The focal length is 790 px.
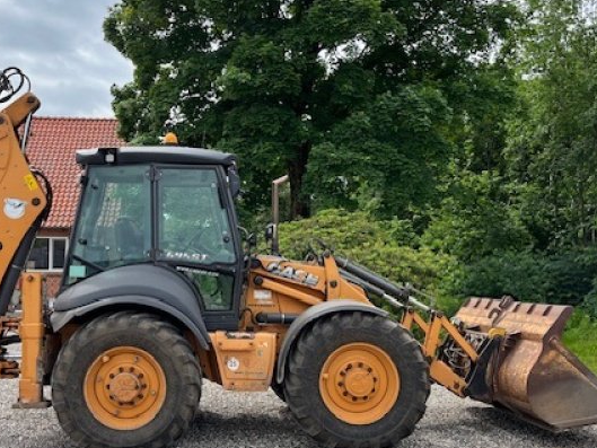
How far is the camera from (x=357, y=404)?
21.9 ft

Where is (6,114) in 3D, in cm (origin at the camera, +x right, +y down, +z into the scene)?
(-262, -98, 698)

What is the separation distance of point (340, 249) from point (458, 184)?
8.52 meters

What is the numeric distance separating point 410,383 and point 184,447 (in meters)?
1.98

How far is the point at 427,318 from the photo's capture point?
25.0 feet

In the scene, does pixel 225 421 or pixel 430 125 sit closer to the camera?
pixel 225 421

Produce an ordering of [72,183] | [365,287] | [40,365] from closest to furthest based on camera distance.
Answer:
[40,365], [365,287], [72,183]

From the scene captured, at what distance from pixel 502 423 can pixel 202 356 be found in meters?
3.17

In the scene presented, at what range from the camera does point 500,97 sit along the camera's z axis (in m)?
18.9

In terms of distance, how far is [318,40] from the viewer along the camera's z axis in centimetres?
1638

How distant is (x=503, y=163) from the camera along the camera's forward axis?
25.4 meters

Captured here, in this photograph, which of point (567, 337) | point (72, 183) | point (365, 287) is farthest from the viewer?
point (72, 183)

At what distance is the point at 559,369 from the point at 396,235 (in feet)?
35.6

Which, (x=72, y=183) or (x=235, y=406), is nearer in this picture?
(x=235, y=406)

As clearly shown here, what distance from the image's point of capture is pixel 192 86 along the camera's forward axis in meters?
18.0

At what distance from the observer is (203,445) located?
22.2ft

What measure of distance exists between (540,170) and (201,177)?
13.5 meters

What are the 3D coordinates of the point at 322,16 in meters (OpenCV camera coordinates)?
(0.46, -4.15, 16.01)

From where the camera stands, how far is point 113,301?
633cm

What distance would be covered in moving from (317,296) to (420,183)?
10176 mm

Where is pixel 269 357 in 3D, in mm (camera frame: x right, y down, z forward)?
(-249, 1127, 6676)

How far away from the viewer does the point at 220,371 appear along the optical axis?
661cm

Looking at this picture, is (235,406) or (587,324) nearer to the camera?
(235,406)
